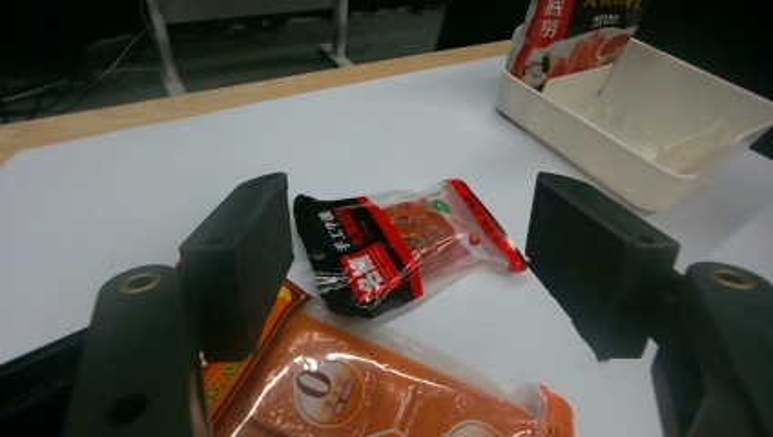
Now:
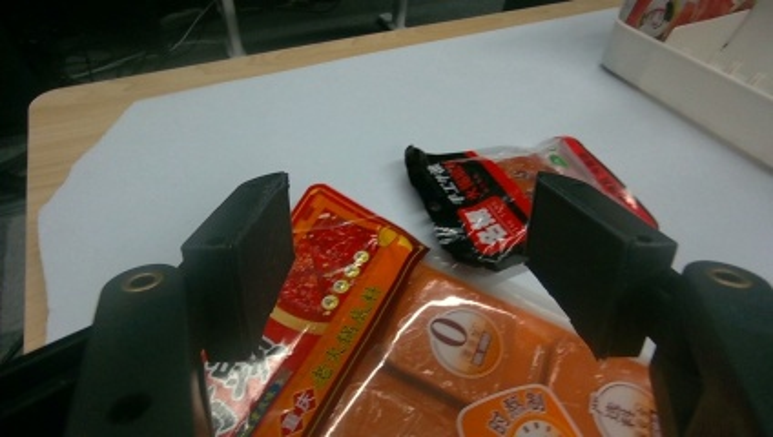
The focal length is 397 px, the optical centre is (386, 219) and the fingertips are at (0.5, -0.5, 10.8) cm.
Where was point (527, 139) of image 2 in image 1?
[420, 182]
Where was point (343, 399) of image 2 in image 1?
out of view
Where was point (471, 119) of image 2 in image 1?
[369, 163]
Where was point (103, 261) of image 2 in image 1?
out of view
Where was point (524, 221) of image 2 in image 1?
[400, 267]
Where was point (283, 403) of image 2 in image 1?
out of view
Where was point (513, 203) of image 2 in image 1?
[392, 249]
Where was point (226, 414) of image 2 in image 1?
out of view
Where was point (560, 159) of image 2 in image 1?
[443, 203]
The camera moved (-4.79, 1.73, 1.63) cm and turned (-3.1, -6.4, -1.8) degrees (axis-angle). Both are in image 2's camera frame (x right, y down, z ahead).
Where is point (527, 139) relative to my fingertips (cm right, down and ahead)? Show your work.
Match in image 1: (420, 182)
Lens distortion: small
With the camera's turn undone = (420, 182) rotated by (3.1, 6.4, 1.8) degrees = (467, 161)
Parallax in x = 467 - 527 = -60 px
Pixels from centre = 467 - 386 = 81 px
Depth = (focal length · move right - pixels from centre · move ahead) / parallax = (397 · (-4.79) - 81 · 1.63) / (-60) = (-1901.63 - 132.03) / (-60) = -2033.66 / (-60) = 33.9 cm
Right of the camera = (x - centre x) · depth / focal length = (527 - 386) · 33.9 / 397 = 12.0 cm
Down from the camera = (y - centre y) · depth / focal length = (139 - 219) · 33.9 / 397 = -6.8 cm
Offset = (right, down, depth) - fingertips = (12.0, -6.8, 33.9) - (0.5, -0.5, 10.8) = (11.5, -6.3, 23.1) cm
If I closed now, would that point be between the fingertips? no
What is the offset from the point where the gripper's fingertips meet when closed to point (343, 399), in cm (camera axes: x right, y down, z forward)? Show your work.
Match in image 1: out of view, so can't triangulate
Depth by eye ≈ 17.6 cm
Right of the camera = (x - centre x) · depth / focal length = (343 - 386) · 17.6 / 397 = -1.9 cm
Down from the camera = (y - centre y) · depth / focal length = (399 - 219) · 17.6 / 397 = 8.0 cm
Offset = (right, down, depth) - fingertips = (-1.9, 8.0, 17.6) - (0.5, -0.5, 10.8) = (-2.4, 8.5, 6.8) cm
If I closed now, would that point be between the fingertips? no
